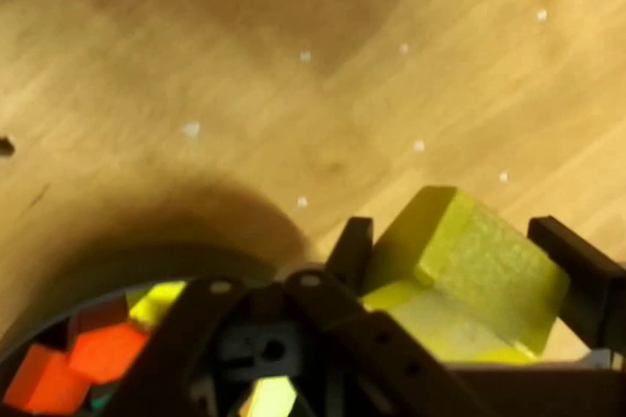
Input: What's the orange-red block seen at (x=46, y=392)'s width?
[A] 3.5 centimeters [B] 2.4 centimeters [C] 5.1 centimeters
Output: A
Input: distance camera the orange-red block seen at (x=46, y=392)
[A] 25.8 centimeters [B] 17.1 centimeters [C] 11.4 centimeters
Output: A
